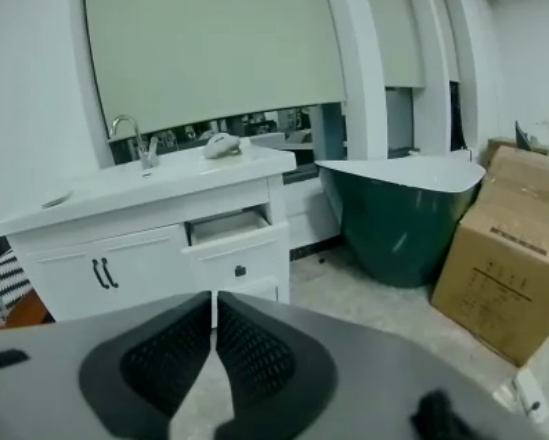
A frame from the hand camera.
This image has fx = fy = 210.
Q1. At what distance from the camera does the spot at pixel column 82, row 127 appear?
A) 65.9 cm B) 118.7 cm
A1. A

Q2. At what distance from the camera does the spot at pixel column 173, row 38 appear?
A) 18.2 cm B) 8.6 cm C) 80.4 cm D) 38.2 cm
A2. C

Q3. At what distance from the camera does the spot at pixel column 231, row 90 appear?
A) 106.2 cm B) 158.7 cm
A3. A

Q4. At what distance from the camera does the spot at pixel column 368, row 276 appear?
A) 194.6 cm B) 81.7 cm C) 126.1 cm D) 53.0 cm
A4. C

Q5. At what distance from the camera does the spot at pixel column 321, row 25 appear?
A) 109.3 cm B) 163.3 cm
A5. A

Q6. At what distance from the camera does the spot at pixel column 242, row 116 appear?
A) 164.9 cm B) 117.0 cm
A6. B

